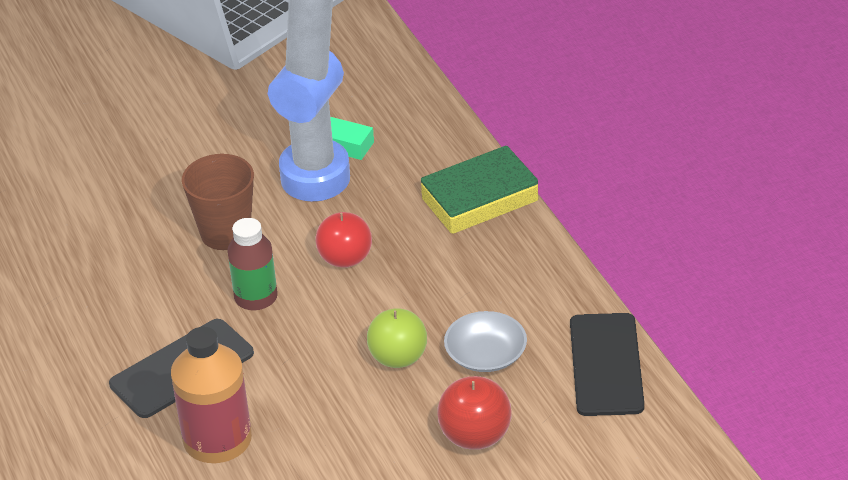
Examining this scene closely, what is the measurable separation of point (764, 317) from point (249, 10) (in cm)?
94.5

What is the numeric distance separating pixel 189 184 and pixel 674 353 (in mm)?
1000

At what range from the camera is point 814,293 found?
3230 mm

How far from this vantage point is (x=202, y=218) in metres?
2.382

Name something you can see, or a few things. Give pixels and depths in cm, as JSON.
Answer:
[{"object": "sponge", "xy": [479, 189], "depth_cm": 242.5}]

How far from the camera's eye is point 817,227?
10.945 ft

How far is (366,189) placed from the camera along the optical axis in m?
2.481

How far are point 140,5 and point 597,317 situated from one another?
2.541 ft

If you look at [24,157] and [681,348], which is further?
[681,348]

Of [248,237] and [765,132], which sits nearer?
[248,237]

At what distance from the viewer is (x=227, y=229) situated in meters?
2.390

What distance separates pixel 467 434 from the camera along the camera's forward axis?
2141 mm

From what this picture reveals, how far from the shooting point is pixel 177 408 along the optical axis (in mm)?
2160

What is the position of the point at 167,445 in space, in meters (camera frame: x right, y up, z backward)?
(-0.258, -0.207, -2.203)

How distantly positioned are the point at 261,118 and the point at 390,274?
317 millimetres

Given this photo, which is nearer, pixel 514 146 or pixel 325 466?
pixel 325 466

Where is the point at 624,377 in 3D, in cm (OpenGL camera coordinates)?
(20.5, -14.0, -223.4)

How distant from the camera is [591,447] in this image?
2.176 m
